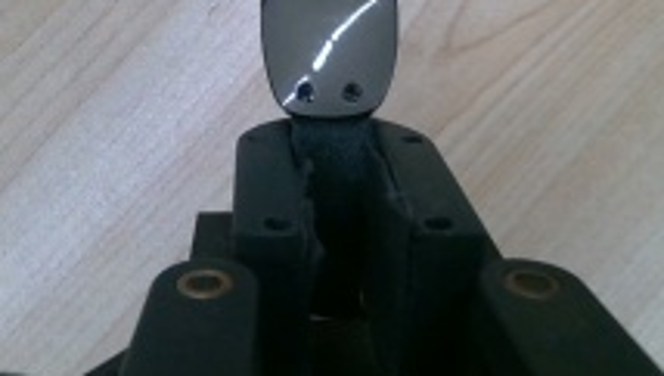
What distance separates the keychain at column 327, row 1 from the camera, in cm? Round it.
It's 9cm away.
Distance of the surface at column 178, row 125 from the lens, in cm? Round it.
I'd say 16cm.
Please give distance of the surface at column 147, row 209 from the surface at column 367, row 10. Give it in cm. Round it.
It comes to 9cm.
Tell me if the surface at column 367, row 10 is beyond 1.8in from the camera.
Yes.
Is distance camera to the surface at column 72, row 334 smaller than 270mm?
Yes.
